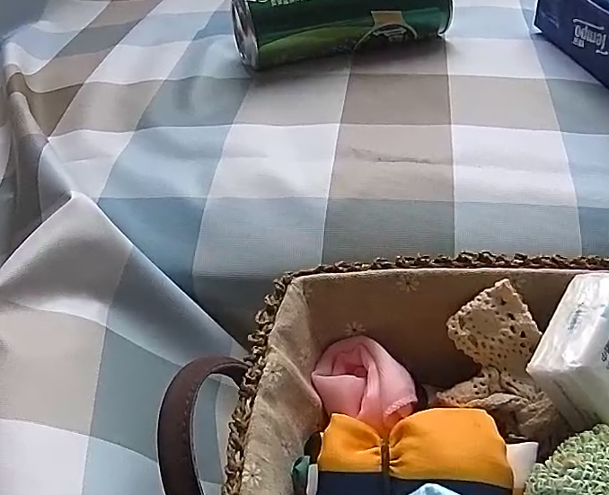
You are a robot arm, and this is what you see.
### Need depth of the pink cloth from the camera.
285 millimetres

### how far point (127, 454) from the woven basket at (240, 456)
49 millimetres

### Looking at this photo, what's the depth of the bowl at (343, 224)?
No bowl in view, so I can't say.

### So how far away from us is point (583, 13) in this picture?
400 millimetres

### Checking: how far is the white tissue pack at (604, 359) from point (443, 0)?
291 millimetres

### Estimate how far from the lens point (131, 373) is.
285 millimetres

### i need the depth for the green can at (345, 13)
425 millimetres

